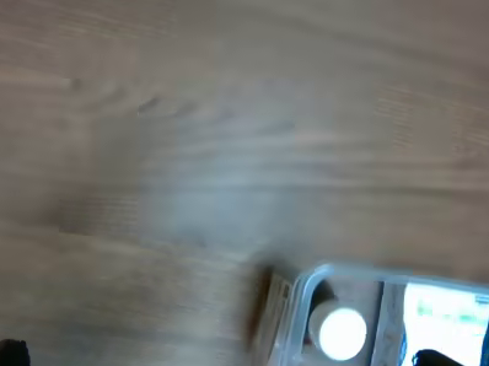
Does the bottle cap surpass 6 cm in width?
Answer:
no
